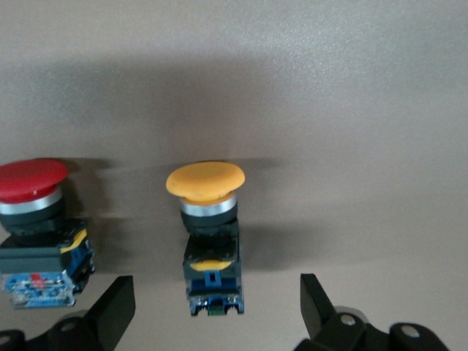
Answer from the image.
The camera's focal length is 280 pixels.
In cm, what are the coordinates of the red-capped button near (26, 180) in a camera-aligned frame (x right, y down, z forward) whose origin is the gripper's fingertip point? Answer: (-9.0, -5.8, -2.8)
